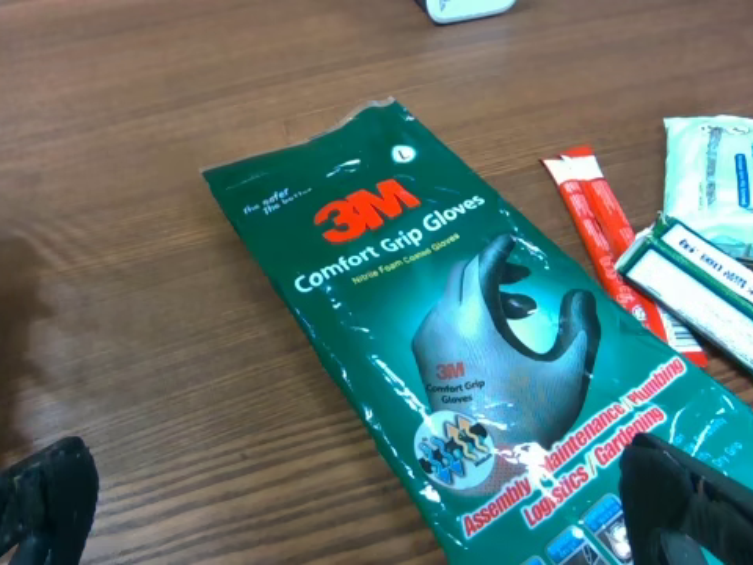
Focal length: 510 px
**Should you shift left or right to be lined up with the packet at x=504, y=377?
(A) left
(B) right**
(B)

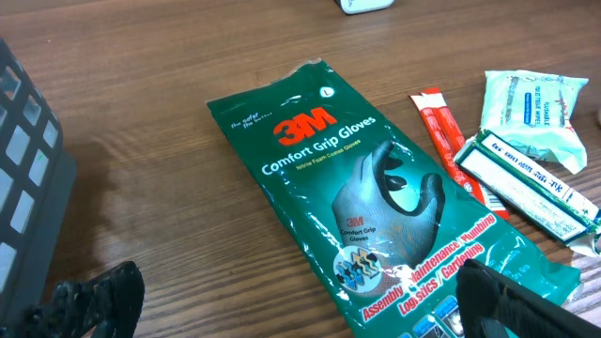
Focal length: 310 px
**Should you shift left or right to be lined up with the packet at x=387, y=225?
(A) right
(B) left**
(A)

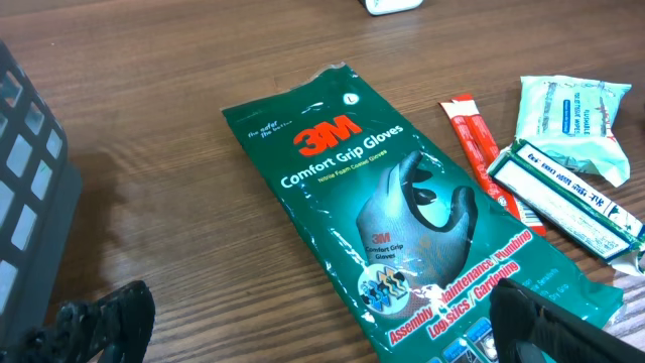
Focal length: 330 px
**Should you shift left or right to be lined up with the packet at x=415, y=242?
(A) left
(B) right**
(B)

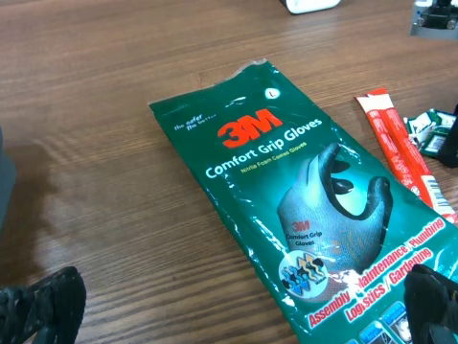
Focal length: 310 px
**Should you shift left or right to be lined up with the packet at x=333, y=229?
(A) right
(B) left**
(A)

